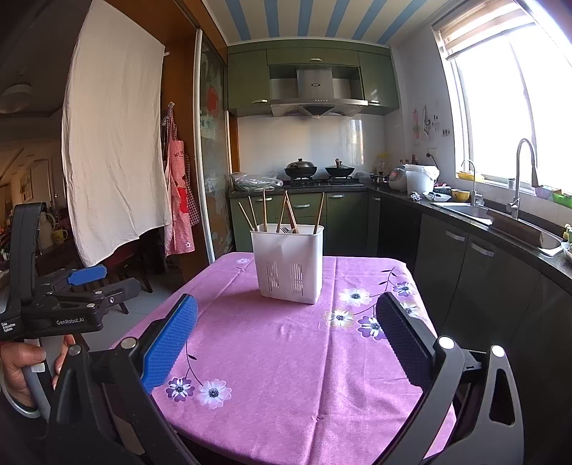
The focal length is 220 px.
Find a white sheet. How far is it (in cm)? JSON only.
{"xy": [111, 150], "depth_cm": 81.4}
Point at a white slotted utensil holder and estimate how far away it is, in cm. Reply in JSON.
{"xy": [289, 263], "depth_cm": 43.8}
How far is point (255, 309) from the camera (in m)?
0.448
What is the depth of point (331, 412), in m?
0.211
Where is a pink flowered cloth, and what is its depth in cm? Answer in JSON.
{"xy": [286, 358], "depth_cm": 31.7}
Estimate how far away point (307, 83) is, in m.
1.830
